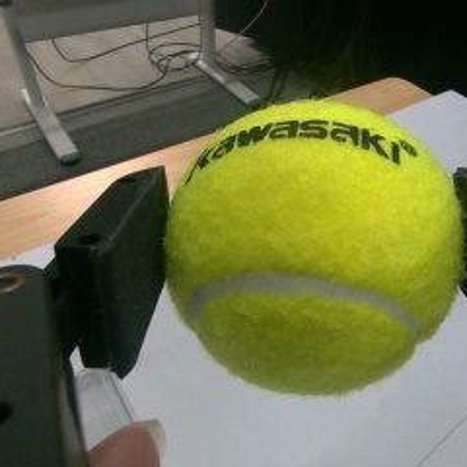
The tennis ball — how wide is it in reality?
0.07 m.

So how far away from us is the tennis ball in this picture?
0.08 m.

